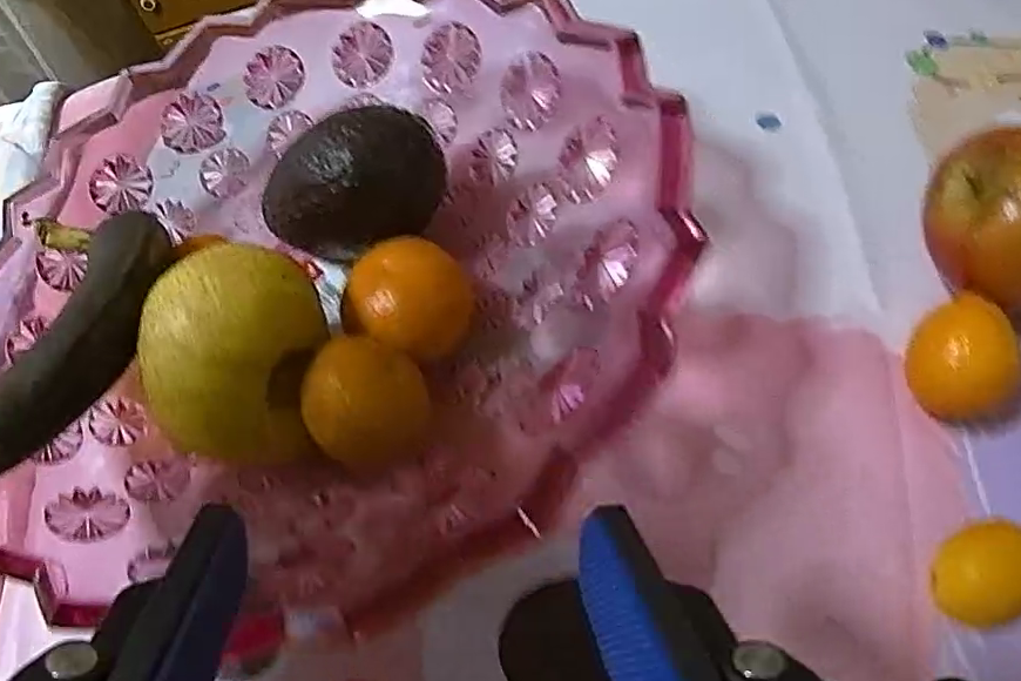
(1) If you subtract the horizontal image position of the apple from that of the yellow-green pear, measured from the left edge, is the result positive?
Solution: no
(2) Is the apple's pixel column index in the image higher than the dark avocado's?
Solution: yes
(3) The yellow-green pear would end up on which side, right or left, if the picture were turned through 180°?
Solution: right
